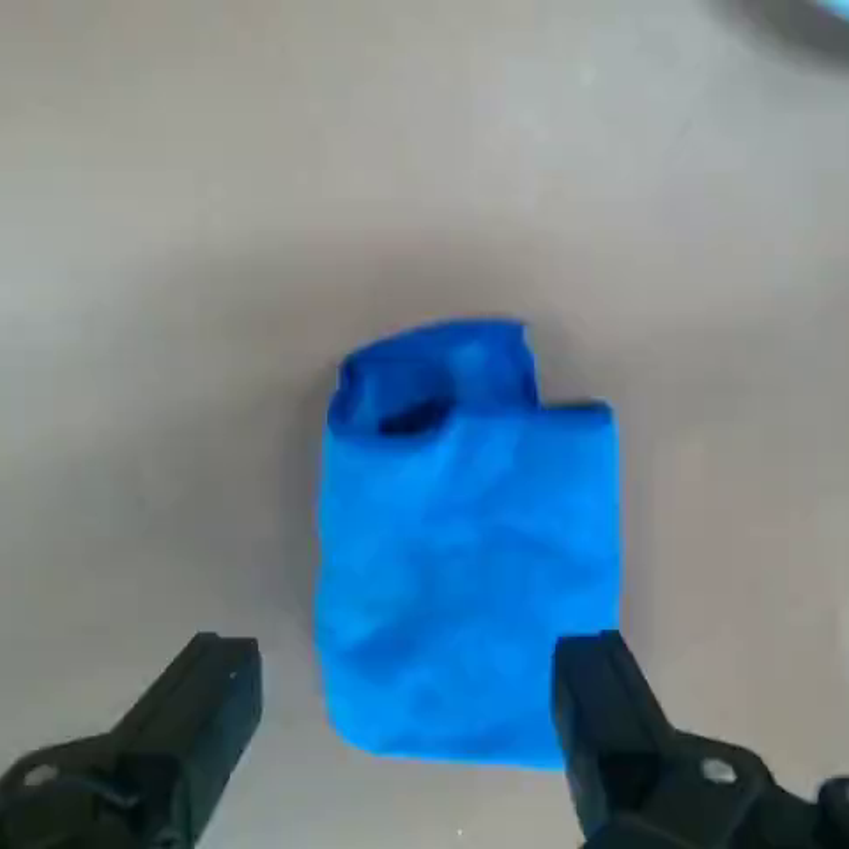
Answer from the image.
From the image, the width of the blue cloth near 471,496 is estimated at 10 centimetres.
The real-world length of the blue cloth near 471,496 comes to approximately 17 centimetres.
